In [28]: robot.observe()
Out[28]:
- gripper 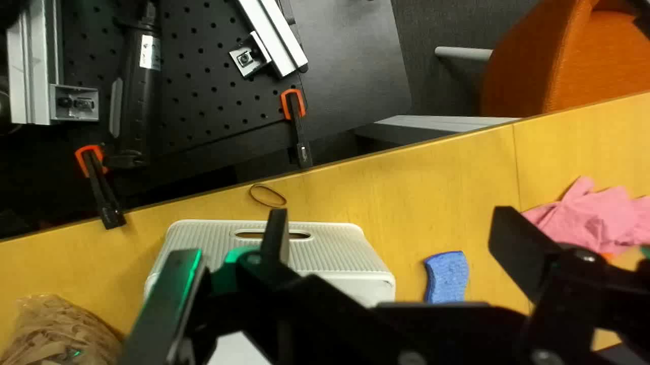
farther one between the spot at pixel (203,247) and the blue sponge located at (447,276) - the blue sponge located at (447,276)
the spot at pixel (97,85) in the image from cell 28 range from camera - 46.8 cm
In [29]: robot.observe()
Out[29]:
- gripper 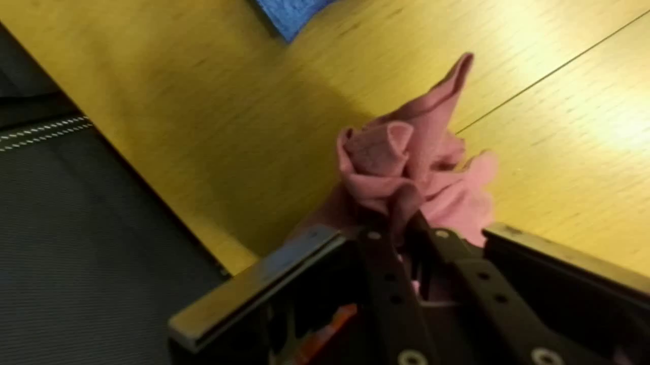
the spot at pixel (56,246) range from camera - 27.0 cm
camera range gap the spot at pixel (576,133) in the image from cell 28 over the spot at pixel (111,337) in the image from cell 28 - 12.4 cm
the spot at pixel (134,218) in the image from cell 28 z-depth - 51.0 cm
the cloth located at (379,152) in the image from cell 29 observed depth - 15.3 cm
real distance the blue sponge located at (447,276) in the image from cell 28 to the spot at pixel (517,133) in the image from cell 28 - 25.7 cm
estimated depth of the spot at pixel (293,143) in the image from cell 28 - 53.4 cm
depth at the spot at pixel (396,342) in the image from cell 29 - 7.8 cm
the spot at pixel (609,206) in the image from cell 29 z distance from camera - 28.6 cm
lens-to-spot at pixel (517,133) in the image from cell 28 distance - 60.1 cm
